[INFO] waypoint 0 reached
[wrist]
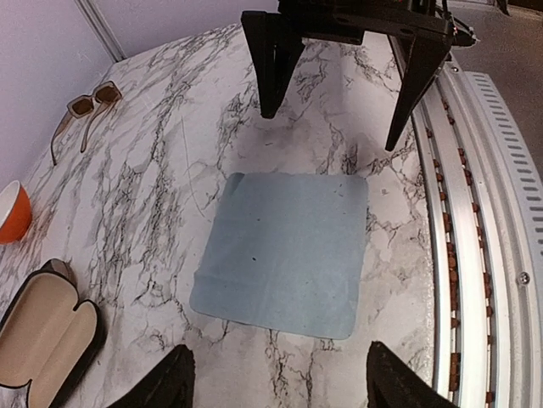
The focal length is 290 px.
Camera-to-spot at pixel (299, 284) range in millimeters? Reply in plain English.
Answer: Its depth is about 209 mm.
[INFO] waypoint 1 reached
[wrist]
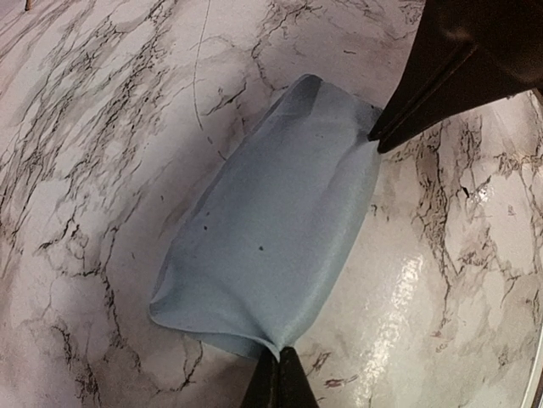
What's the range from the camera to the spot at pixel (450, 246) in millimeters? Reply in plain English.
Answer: 111 mm.
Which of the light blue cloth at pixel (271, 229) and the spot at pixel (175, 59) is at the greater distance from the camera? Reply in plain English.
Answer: The spot at pixel (175, 59) is the more distant one.
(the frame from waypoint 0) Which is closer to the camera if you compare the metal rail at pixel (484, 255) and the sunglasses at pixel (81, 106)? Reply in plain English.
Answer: I'd say the metal rail.
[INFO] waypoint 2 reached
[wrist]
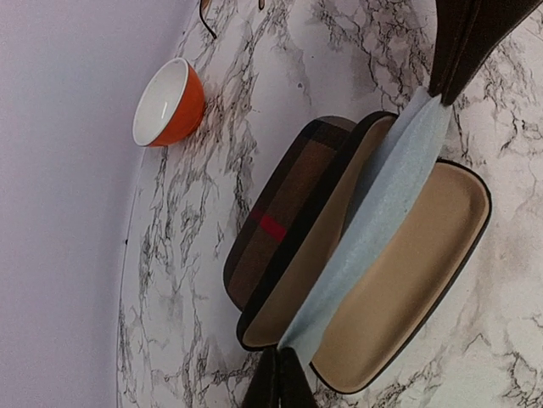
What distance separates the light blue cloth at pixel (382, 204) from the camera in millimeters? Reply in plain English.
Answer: I'd estimate 98 mm.
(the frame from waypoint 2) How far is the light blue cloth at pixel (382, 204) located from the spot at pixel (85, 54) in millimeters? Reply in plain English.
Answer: My estimate is 490 mm.
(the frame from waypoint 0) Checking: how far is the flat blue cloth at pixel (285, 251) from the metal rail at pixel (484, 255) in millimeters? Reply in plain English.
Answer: Around 166 mm.
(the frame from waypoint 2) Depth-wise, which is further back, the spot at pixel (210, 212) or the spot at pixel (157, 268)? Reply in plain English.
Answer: the spot at pixel (157, 268)
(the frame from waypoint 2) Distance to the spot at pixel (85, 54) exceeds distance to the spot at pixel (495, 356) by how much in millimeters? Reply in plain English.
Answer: About 219 mm.
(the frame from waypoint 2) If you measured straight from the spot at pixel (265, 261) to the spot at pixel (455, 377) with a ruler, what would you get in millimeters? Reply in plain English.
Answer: 149 mm or so.
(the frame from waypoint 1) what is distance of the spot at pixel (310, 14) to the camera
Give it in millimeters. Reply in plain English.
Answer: The depth is 170 mm.
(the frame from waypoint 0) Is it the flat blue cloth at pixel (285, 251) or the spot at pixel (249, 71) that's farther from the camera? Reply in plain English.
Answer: That's the spot at pixel (249, 71).
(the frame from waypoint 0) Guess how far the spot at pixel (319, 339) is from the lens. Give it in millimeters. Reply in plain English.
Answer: About 184 mm from the camera.
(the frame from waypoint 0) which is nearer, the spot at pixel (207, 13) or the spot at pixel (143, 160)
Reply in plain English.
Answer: The spot at pixel (143, 160) is closer.
